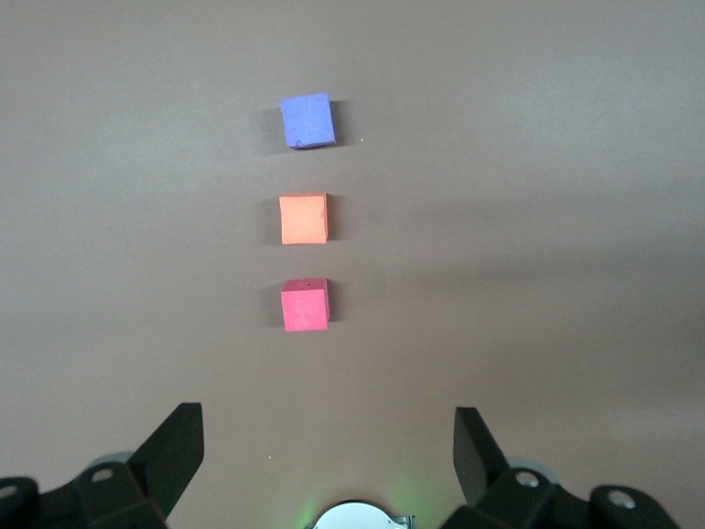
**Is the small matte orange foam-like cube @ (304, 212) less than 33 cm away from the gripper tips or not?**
no

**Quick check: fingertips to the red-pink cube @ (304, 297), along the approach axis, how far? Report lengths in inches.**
16.8 in

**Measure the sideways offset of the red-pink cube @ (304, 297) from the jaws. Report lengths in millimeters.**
left by 61 mm

